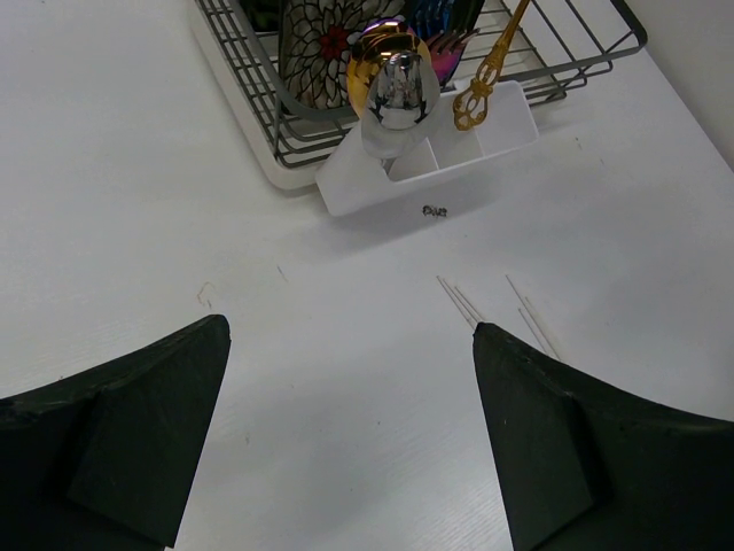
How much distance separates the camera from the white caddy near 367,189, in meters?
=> approx. 0.303 m
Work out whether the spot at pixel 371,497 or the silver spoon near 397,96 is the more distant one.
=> the spot at pixel 371,497
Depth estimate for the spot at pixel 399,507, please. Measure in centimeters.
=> approx. 34.7 cm
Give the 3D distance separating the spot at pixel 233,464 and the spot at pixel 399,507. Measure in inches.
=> approx. 5.2 in
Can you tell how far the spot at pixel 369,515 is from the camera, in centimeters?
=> approx. 33.8 cm
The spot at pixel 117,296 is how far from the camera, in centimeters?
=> approx. 33.0 cm
